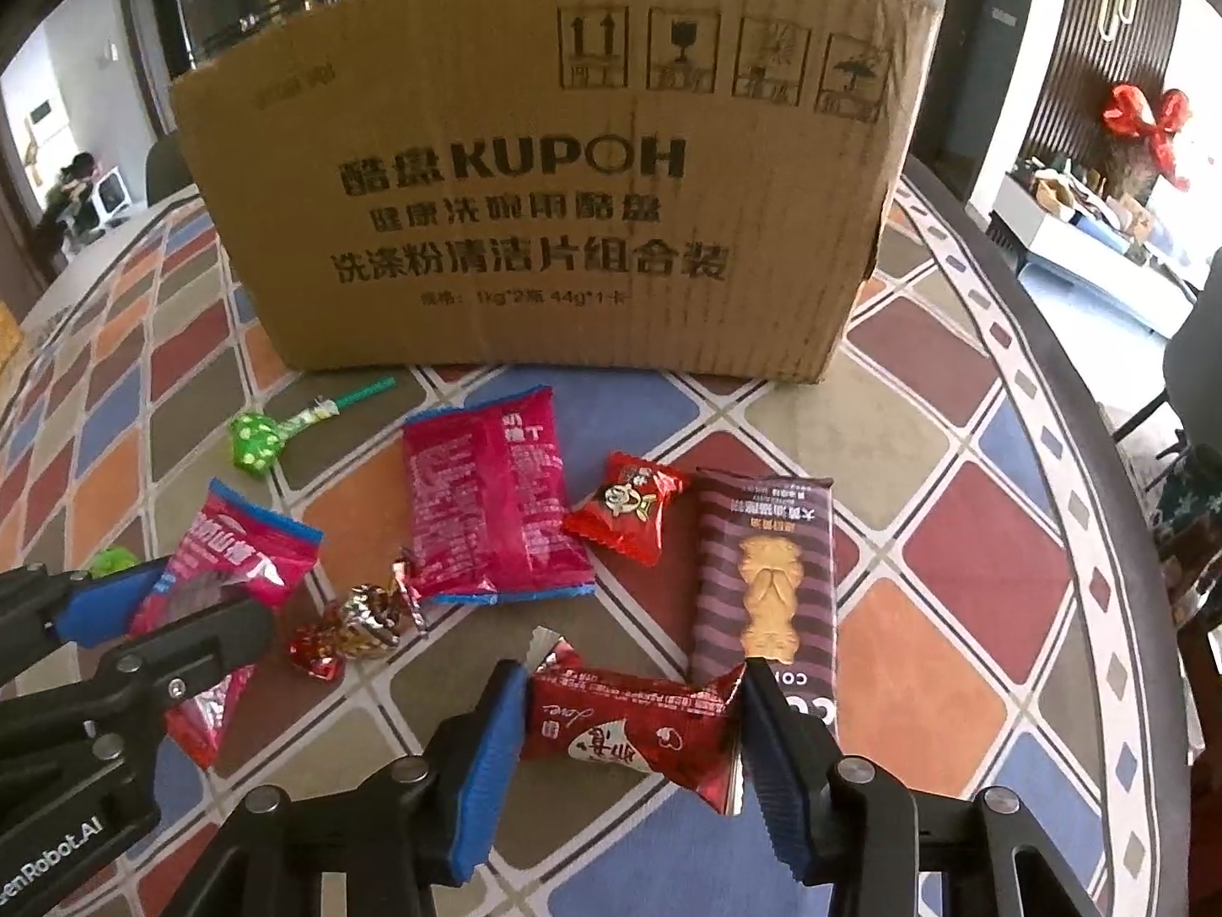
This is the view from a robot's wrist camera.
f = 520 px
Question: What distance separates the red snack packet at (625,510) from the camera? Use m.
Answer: 0.146m

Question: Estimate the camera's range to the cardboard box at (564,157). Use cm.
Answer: 11.3cm

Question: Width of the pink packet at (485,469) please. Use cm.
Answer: 4.8cm

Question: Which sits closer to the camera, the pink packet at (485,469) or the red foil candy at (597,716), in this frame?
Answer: the red foil candy

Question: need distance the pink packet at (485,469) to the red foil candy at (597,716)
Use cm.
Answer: 8.2cm

